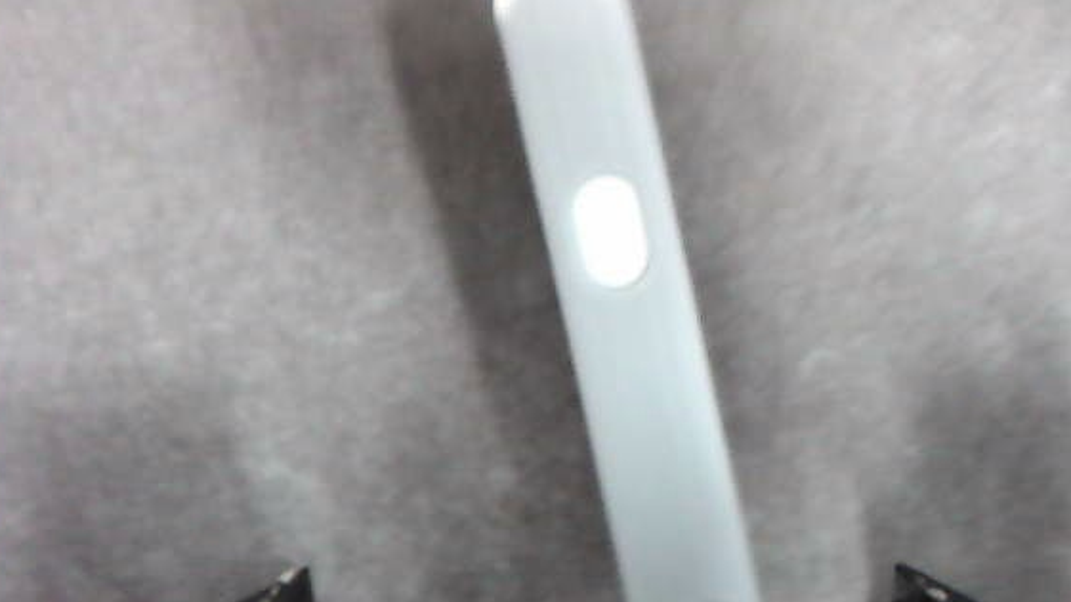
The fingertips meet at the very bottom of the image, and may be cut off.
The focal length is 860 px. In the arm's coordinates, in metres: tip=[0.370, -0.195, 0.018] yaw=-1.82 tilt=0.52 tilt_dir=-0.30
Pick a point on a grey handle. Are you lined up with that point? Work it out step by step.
Grey handle: pixel (642, 444)
Going straight down, the gripper lands at: (599, 597)
Offset right in the image ≈ 0.006 m
Offset up in the image ≈ 0.022 m
Image right, in the arm's axes = (cos(yaw), sin(yaw)) = (cos(-1.82), sin(-1.82)) = (-0.247, -0.969)
Image up, in the arm's axes = (-sin(yaw), cos(yaw)) = (0.969, -0.247)
Move = offset right * image right + offset up * image up = 0.006 * (-0.247, -0.969) + 0.022 * (0.969, -0.247) = (0.020, -0.011) m
Goal = tip + move = (0.370, -0.195) + (0.020, -0.011) = (0.390, -0.206) m
Distance to move = sqrt(0.020^2 + (-0.011)^2) = 0.023 m
Lined up (within 0.02 m)? 0.023 >= 0.02, so no
